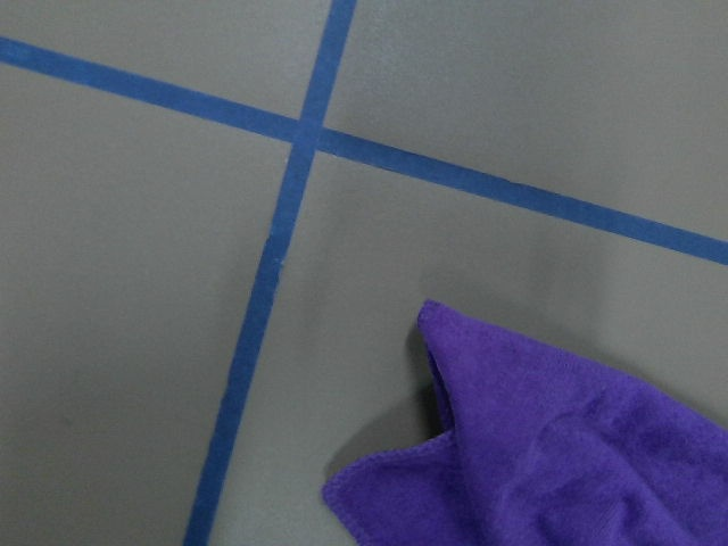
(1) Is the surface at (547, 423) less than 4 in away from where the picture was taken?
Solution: No
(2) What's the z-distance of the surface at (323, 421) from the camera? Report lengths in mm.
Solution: 221 mm from the camera.
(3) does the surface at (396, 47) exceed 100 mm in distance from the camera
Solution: Yes
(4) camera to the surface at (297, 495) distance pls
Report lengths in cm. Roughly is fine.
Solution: Close to 22 cm.
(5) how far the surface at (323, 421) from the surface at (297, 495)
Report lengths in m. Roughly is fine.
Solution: They're about 0.03 m apart.
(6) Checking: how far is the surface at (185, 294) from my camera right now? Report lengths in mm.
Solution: I'd estimate 216 mm.
